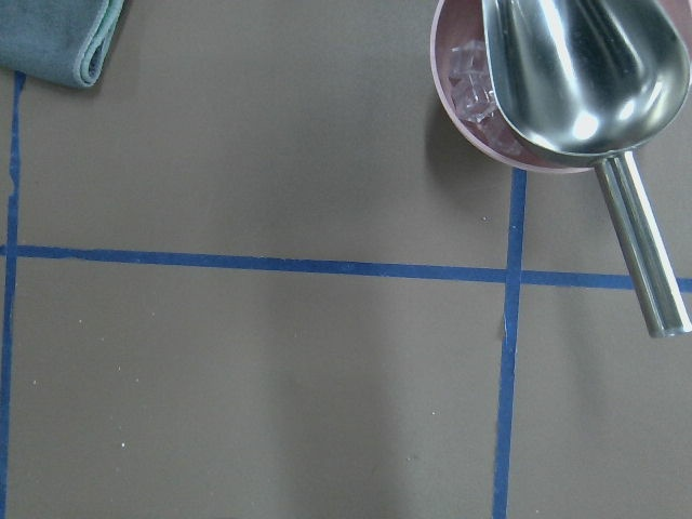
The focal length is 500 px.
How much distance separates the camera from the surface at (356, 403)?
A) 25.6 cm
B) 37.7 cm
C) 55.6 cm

B

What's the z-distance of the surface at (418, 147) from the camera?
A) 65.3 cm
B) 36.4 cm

B

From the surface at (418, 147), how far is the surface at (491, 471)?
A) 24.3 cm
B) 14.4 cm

A

